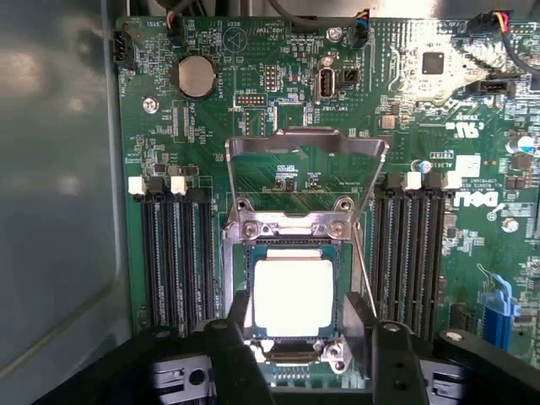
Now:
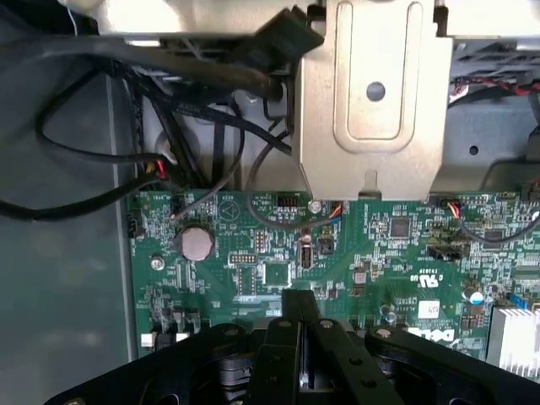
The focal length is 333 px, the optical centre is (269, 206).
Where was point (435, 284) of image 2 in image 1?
[475, 134]
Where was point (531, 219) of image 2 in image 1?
out of view
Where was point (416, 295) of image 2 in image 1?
[453, 148]
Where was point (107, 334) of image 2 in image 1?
[87, 164]
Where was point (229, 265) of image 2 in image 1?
[234, 107]
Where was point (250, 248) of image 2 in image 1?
[259, 86]
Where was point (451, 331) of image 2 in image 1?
[494, 194]
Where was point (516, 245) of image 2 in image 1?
out of view
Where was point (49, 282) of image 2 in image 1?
out of view
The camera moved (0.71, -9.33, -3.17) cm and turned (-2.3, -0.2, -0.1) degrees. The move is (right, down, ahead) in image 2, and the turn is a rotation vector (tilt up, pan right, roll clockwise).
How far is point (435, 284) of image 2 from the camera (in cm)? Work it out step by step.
Match in image 1: (475, 134)
Lens distortion: small
Corrected for the turn = (475, 134) rotated by (2.3, 0.2, 0.1) degrees = (479, 120)
Parallax in y = 120 - 284 = -164 px
Pixels from centre = 120 - 206 = -86 px
Depth = (focal length · move down - pixels from centre · move ahead) / parallax = (333 · (-9.33) - (-86) · (-3.17)) / (-164) = (-3106.89 - 272.62) / (-164) = -3379.51 / (-164) = 20.6 cm
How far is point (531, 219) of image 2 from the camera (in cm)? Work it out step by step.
Match in image 1: out of view, so can't triangulate
Depth by eye ≈ 19.7 cm
